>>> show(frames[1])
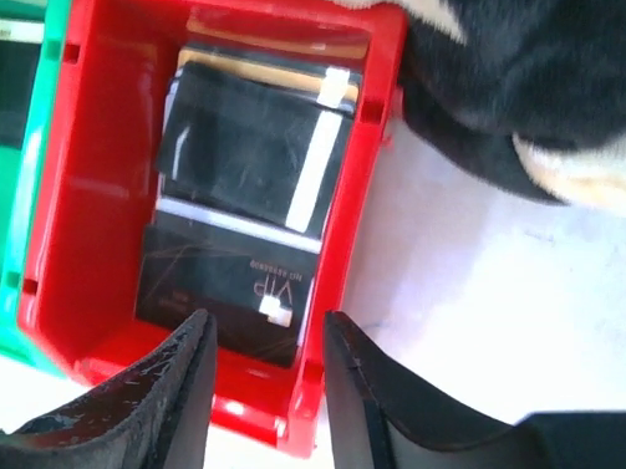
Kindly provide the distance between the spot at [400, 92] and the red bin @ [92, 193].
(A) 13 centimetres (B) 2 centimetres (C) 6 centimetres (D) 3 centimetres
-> A
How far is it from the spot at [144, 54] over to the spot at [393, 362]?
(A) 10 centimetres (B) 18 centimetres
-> B
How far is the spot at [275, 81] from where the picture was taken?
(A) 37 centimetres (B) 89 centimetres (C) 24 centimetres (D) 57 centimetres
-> C
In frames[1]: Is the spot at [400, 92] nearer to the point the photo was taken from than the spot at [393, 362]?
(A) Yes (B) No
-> B
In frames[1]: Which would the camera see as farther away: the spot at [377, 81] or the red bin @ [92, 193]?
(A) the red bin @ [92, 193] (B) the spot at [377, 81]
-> A
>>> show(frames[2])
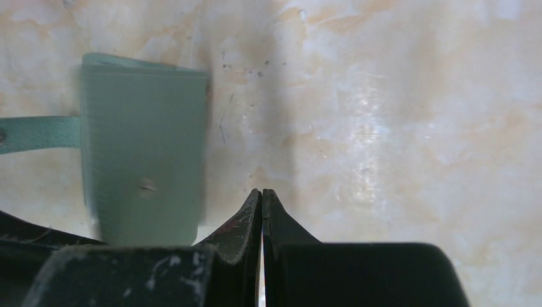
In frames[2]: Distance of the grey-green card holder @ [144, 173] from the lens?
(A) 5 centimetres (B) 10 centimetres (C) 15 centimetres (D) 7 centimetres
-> C
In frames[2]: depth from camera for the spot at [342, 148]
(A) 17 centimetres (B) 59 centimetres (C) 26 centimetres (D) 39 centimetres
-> A
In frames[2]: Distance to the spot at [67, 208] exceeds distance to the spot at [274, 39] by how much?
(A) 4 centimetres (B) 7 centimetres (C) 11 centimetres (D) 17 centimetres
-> A
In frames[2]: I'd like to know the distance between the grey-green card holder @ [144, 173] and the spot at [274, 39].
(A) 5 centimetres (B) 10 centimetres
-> B
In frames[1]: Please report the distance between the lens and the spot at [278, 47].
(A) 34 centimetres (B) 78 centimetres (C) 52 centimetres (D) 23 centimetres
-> D
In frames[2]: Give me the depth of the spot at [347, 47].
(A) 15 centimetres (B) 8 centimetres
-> A
